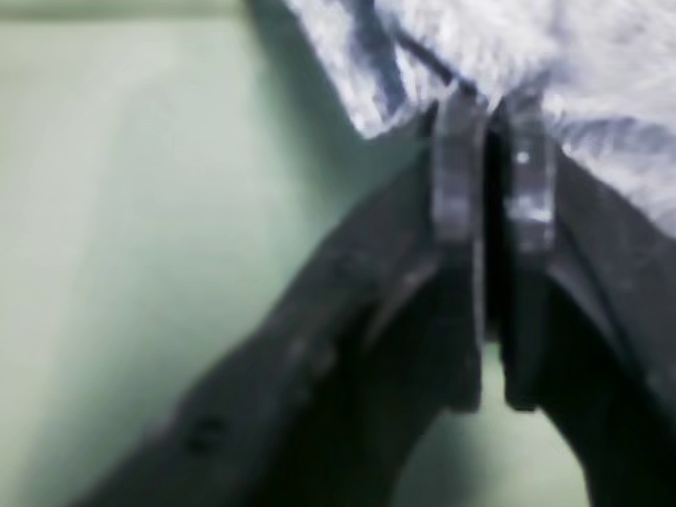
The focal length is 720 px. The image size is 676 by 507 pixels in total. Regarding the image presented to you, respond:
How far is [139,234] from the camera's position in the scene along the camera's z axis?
18.6cm

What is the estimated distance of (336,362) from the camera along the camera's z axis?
0.075 m

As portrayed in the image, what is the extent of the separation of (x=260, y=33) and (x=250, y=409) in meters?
0.147

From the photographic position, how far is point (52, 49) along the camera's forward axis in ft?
0.644

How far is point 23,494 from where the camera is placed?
0.173 metres

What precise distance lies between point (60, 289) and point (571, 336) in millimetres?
135

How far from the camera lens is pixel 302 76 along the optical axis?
0.194 metres

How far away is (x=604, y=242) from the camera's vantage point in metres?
0.082

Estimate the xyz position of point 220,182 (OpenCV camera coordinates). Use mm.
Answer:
(-28, -18, 188)

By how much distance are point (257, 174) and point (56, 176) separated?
4.6 centimetres

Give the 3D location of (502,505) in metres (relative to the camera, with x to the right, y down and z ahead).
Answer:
(0.039, 0.060, 0.172)

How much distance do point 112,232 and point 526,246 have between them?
0.411 ft

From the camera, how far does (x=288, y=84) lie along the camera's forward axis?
194 millimetres

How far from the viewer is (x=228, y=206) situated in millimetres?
187

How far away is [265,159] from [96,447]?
0.245 ft

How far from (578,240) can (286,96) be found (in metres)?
0.124

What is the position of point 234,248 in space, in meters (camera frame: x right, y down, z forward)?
(-0.023, -0.002, 0.184)

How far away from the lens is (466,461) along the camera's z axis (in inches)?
6.88
